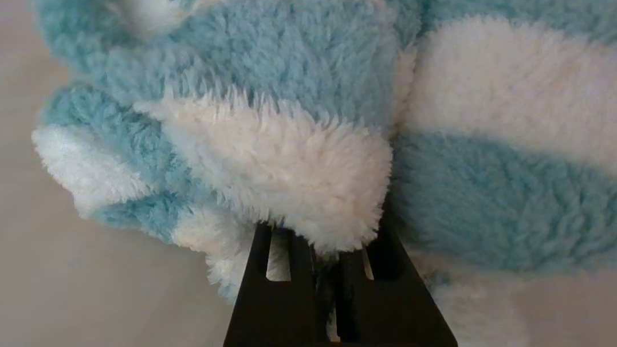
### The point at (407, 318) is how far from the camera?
~7.4cm

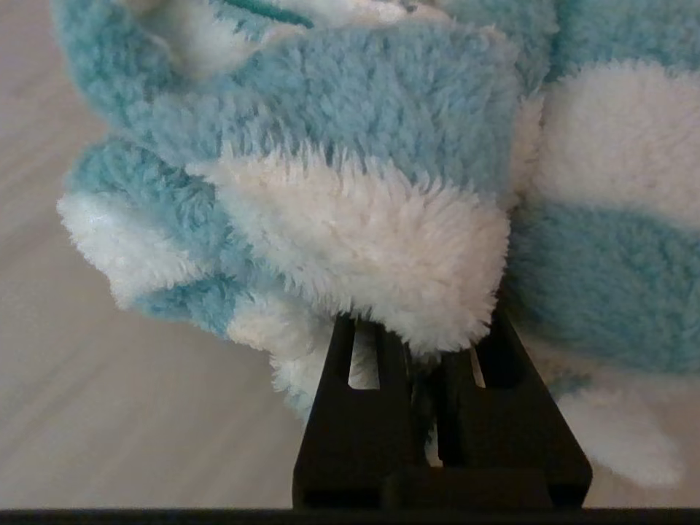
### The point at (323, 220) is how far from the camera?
~9.9cm

